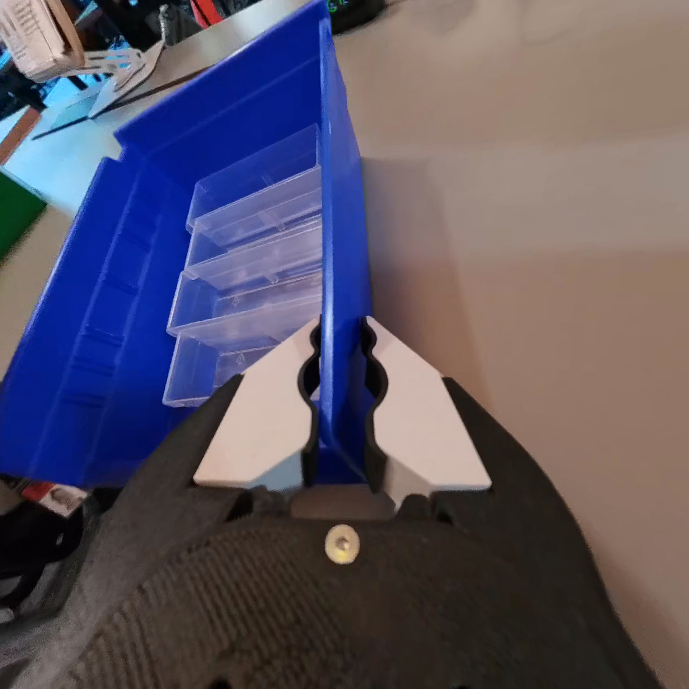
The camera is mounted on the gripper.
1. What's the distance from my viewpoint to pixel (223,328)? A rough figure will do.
0.22 m
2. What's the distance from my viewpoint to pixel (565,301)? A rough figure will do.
0.16 m
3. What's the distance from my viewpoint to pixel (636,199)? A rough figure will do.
0.17 m
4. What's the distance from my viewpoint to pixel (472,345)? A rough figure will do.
0.18 m
